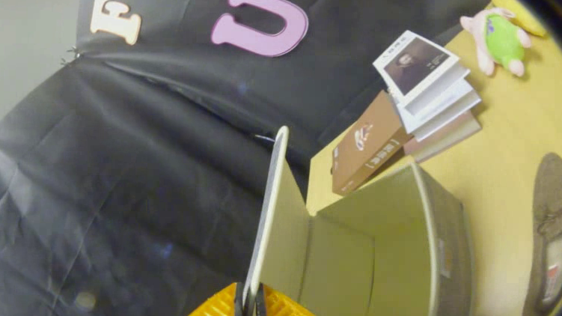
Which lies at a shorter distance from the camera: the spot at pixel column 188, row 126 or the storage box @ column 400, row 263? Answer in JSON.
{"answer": "storage box @ column 400, row 263"}
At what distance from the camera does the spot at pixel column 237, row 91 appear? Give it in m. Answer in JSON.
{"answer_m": 0.966}
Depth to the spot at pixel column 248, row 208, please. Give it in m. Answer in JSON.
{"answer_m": 0.844}
